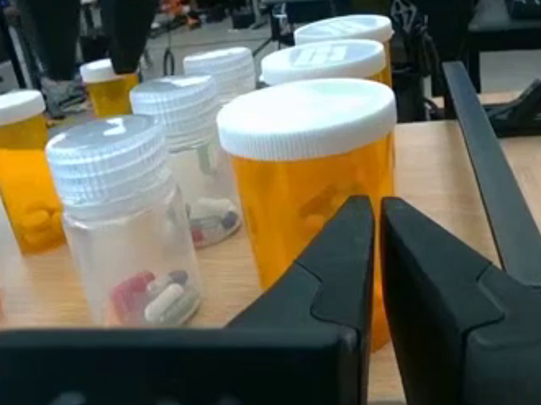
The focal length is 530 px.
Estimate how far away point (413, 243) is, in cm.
8.2
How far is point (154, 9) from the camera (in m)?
0.249
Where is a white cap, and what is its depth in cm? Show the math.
Position in the image: (313, 118)
Opposite edges: (221, 132), (394, 107)
Size in pixels = sqrt((394 - 221)^2 + (132 - 107)^2) = 175 px
Physical size: about 4.2 cm
Depth = focal length * physical size / size in pixels = 530 * 4.2 / 175 = 12.7 cm
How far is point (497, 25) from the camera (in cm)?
100.7
